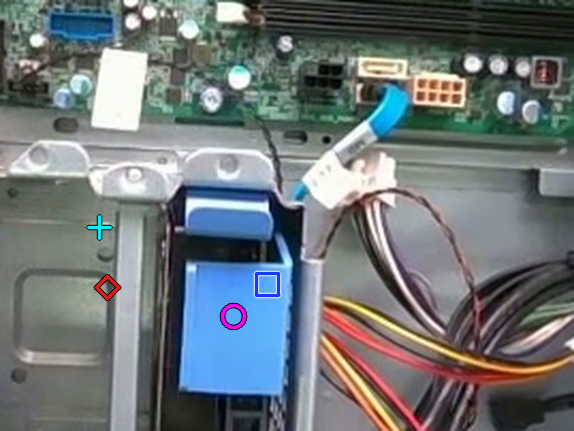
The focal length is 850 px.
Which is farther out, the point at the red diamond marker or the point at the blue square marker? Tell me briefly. That's the point at the red diamond marker.
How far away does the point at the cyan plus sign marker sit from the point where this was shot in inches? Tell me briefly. Depth: 12.3 inches.
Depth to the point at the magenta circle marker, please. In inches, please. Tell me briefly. I'd say 6.5 inches.
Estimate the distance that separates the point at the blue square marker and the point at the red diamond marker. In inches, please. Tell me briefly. Looks like 6.4 inches.
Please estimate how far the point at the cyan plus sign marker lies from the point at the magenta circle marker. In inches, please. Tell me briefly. Looks like 6.3 inches.
